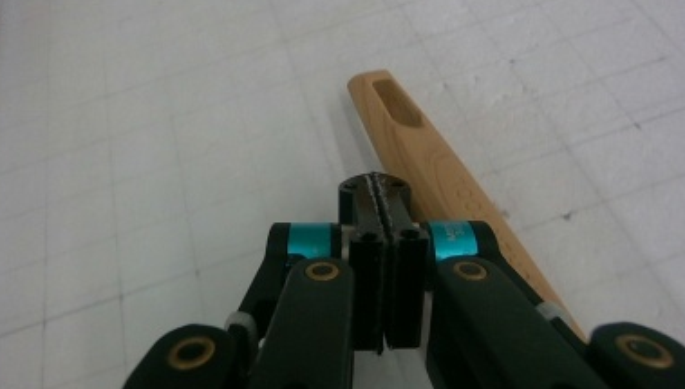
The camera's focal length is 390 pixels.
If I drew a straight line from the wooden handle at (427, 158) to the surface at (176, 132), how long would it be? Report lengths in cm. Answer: 8.9 centimeters
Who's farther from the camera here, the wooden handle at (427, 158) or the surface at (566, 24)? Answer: the surface at (566, 24)
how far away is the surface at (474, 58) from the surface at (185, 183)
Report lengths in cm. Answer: 10.9 centimeters
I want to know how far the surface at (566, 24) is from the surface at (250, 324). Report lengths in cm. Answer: 15.0 centimeters
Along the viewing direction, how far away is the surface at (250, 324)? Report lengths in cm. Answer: 6.5 centimeters
